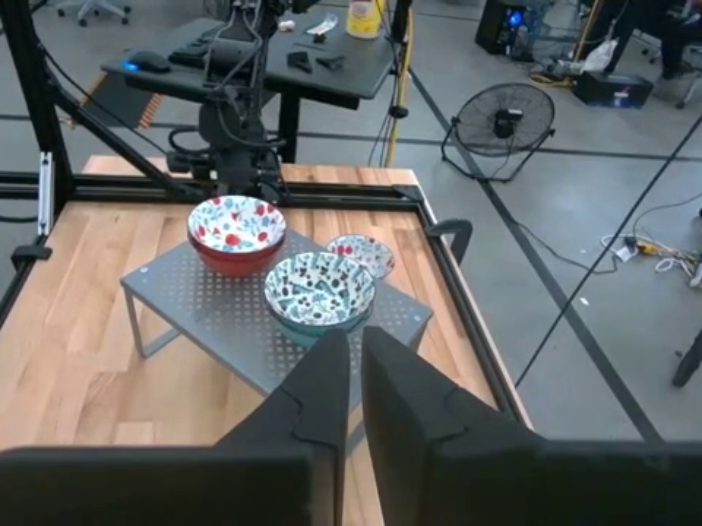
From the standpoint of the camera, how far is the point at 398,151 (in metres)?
3.069

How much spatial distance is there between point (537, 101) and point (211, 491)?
310.3cm

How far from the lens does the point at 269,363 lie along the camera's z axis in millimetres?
503

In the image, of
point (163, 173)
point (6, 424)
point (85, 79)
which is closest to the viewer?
point (6, 424)

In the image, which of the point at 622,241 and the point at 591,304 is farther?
the point at 622,241

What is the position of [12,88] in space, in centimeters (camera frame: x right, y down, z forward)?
(-212.4, -109.9, 278.9)

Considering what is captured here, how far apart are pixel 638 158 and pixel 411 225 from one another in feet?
10.652

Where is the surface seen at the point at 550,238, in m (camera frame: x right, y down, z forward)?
(1.039, -0.126, 2.572)

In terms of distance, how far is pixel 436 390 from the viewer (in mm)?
75

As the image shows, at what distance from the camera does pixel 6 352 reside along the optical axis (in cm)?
60.9

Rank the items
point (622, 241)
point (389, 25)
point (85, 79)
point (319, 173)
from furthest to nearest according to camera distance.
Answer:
point (85, 79) > point (622, 241) > point (389, 25) > point (319, 173)

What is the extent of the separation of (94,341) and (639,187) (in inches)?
134.17

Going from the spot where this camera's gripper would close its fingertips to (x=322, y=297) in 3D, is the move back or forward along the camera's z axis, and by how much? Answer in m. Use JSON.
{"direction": "forward", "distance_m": 0.373}

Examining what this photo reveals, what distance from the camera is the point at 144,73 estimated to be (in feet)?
3.713

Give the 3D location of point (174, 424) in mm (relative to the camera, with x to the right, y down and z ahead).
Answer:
(-223, 205, 581)

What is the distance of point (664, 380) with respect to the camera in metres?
1.924

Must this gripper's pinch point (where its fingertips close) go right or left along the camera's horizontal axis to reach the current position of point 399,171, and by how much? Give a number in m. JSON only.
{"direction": "right", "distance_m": 0.113}

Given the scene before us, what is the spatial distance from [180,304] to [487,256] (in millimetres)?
2013

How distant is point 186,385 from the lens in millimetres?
626

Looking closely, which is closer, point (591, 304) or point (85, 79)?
point (591, 304)

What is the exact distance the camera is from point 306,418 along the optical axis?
6.4cm

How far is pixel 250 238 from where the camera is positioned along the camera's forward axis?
572 mm

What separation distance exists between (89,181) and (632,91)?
4.676 m

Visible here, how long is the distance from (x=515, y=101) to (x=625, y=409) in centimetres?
177.5

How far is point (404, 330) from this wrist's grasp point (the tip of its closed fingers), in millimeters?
472

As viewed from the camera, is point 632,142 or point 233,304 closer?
point 233,304

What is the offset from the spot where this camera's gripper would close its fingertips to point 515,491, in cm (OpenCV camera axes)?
(1.4, 0.2, -6.5)
